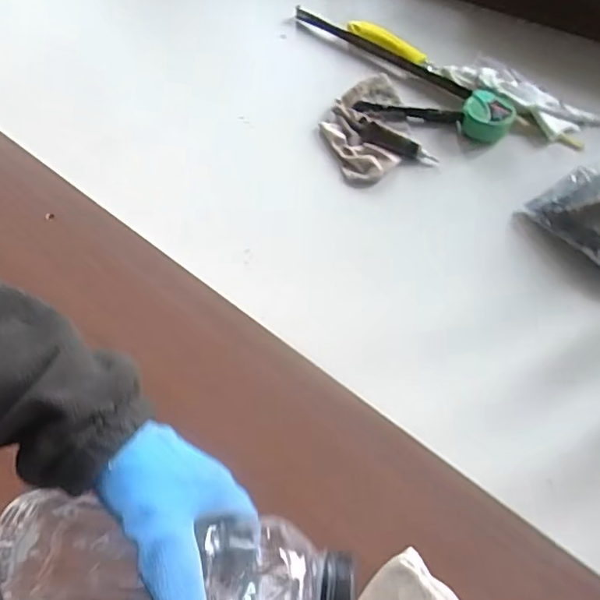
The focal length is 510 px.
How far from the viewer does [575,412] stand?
0.53 m

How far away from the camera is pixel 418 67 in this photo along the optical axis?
2.480ft

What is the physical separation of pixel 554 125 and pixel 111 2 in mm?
955

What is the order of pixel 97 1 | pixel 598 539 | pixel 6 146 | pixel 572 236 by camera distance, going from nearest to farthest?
pixel 598 539
pixel 572 236
pixel 6 146
pixel 97 1

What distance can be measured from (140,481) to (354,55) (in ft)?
2.35

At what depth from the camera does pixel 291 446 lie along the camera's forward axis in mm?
542

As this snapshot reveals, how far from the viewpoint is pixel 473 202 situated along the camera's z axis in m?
0.66

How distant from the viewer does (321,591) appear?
295 millimetres

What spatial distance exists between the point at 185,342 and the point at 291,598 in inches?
13.07

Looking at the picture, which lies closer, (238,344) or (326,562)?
(326,562)

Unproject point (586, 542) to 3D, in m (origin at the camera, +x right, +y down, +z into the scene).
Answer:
(0.269, 0.228, 0.483)

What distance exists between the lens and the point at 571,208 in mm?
597

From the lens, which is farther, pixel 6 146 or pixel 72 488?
pixel 6 146

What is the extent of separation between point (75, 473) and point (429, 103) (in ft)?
2.09

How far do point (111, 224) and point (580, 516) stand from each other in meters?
0.59

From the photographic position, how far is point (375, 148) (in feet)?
2.26

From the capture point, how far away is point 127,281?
0.59m

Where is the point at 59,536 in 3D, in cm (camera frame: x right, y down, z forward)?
(-14.6, 14.4, 31.2)

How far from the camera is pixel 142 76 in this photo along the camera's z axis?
1.09 meters

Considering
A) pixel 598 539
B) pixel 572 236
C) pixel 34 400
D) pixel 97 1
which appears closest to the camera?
pixel 34 400

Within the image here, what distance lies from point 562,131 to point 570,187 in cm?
12.8

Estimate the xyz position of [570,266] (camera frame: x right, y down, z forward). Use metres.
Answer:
(0.320, -0.040, 0.609)

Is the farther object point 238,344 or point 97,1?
point 97,1
